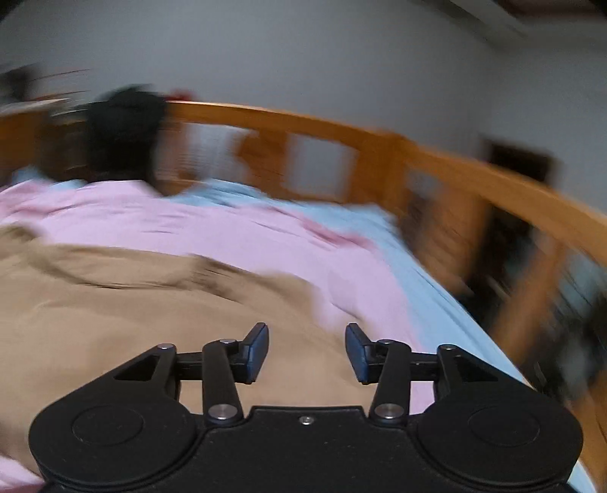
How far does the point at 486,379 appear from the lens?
6.8cm

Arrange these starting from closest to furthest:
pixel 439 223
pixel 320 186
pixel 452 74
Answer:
pixel 439 223 → pixel 320 186 → pixel 452 74

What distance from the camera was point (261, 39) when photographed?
1657 mm

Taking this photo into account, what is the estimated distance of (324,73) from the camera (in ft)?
6.163

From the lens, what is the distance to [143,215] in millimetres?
456

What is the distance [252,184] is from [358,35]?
6.846ft

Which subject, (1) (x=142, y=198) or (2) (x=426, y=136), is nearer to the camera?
(1) (x=142, y=198)

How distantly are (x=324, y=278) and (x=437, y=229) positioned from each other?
10.60 inches

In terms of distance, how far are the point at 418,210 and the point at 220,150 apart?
1.584ft

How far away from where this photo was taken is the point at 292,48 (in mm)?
1739

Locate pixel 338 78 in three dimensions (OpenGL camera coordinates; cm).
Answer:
(27.3, 144.0, -191.5)

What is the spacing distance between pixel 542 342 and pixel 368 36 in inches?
98.44

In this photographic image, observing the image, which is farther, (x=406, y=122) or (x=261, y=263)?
(x=406, y=122)

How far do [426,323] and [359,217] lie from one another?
0.337 metres

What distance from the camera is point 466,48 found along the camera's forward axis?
1923 millimetres

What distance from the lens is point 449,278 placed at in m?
0.473

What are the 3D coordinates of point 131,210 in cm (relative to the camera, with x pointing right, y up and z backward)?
(-32.0, 9.2, -44.9)

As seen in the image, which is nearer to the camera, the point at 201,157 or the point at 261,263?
the point at 261,263

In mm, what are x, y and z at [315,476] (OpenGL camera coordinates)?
(2, -37, -39)

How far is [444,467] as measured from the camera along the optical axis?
37mm

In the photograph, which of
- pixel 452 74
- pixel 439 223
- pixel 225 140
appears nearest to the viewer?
pixel 439 223

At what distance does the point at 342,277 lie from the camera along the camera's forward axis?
1.425 ft

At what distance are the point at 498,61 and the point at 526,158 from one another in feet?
4.129
